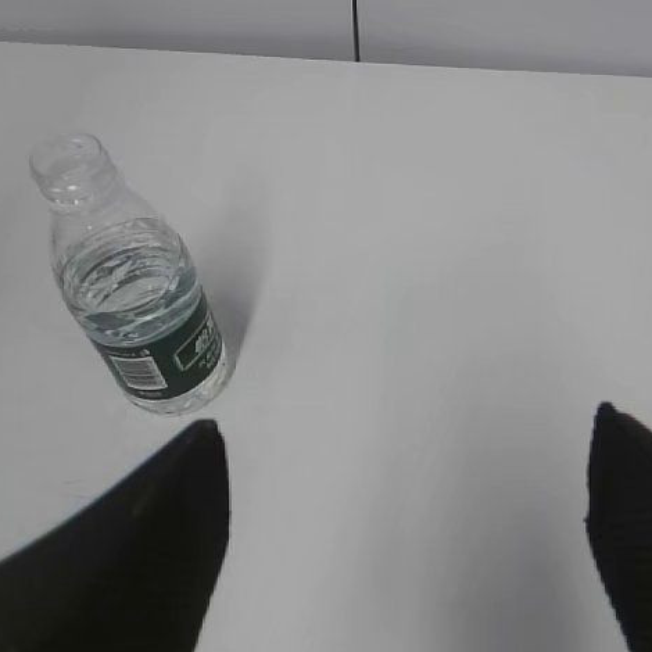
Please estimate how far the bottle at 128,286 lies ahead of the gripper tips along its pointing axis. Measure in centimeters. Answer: 19.2
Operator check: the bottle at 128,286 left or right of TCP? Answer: left
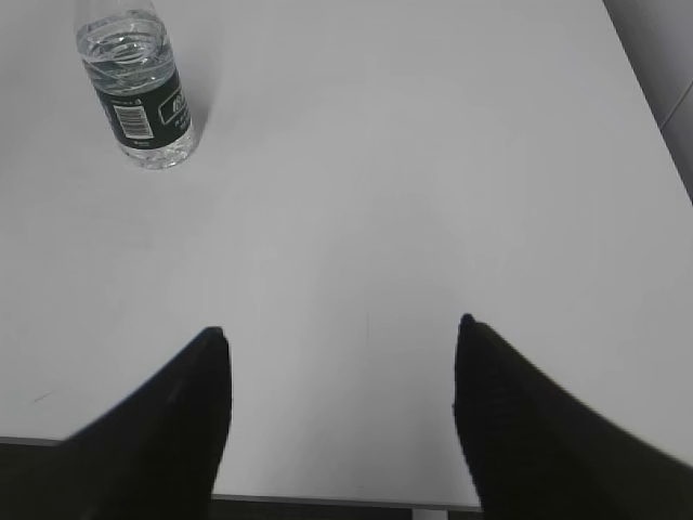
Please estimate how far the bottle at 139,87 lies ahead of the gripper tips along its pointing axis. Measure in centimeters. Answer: 28.5
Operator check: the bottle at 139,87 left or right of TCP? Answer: left
